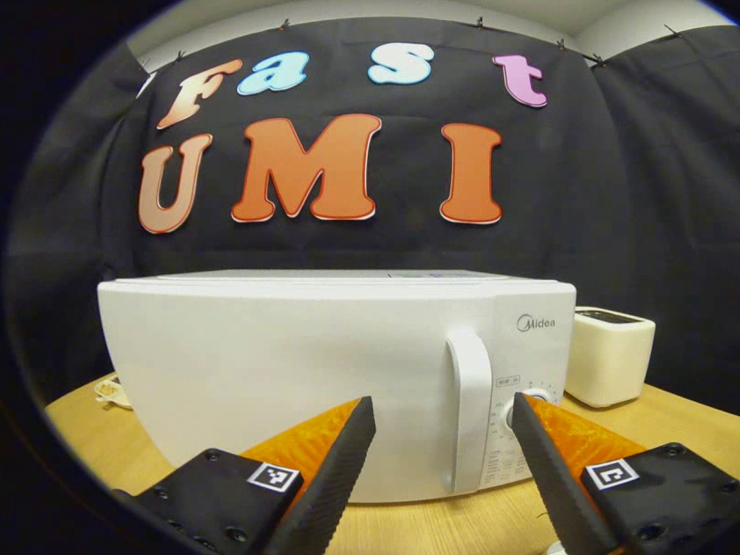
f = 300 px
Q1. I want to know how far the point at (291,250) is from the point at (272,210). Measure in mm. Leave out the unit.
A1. 124

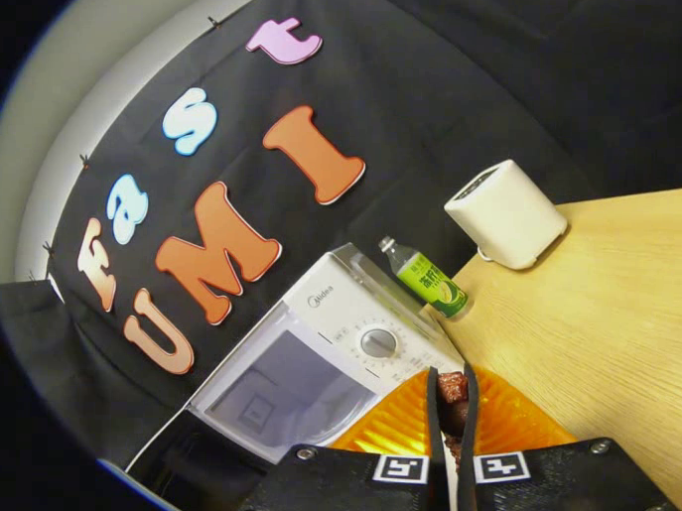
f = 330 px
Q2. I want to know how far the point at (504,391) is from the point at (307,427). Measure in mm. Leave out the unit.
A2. 590

